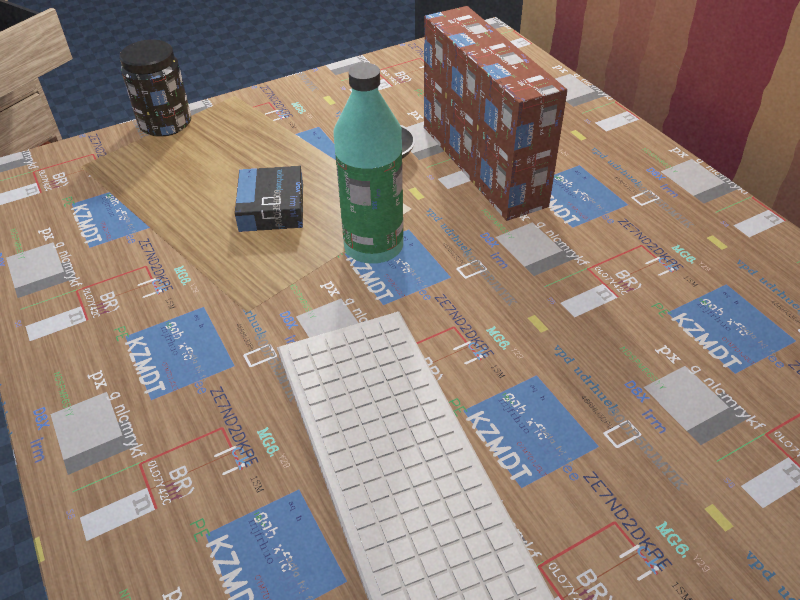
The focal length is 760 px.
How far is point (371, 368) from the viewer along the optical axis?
726 mm

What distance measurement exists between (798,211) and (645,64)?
30.5 centimetres

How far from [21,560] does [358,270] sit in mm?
987

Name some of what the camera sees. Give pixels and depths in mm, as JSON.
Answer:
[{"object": "keyboard", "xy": [404, 471], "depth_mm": 649}, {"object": "jar", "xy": [155, 87], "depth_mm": 977}]

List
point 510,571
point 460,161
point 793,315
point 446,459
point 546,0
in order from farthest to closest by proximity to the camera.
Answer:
1. point 546,0
2. point 460,161
3. point 793,315
4. point 446,459
5. point 510,571

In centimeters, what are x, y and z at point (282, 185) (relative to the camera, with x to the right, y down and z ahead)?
(-14.0, -13.7, 90.6)

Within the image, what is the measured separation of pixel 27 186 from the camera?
0.96m

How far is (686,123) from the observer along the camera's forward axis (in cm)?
106.3

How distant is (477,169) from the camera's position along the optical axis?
3.036 feet

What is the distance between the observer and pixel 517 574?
581 mm

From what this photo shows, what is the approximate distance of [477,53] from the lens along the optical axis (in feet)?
2.81

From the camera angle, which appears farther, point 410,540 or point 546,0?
point 546,0

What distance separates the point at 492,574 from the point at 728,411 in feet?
0.93

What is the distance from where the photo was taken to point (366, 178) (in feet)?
2.52

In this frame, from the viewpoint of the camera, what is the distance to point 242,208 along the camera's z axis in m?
0.88

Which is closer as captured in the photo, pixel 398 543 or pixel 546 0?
pixel 398 543

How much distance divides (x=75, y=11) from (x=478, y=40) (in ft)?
8.59

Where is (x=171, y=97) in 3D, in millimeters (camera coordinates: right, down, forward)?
(-300, -266, 998)
